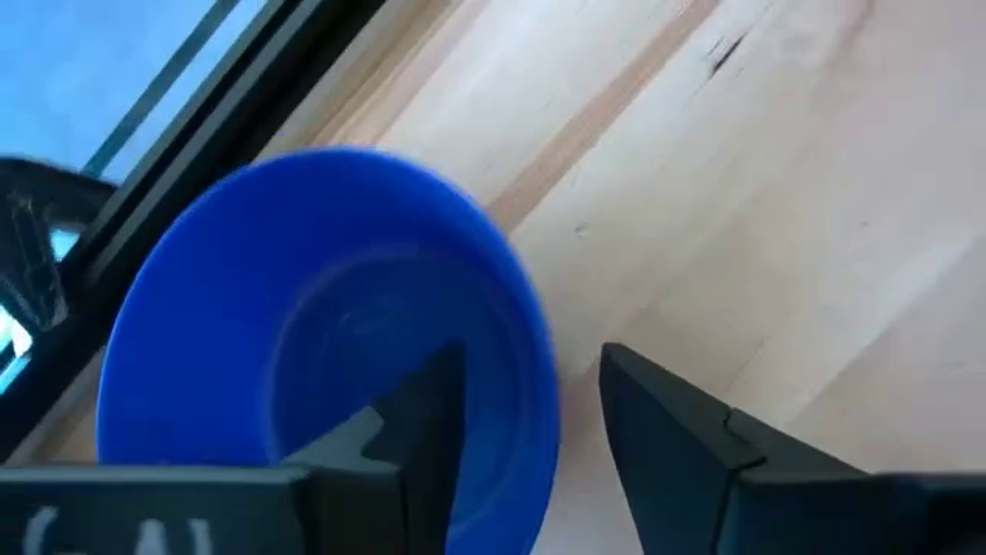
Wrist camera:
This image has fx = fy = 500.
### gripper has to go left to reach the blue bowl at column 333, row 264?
Yep.

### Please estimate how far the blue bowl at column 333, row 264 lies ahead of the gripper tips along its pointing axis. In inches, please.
2.0 in.

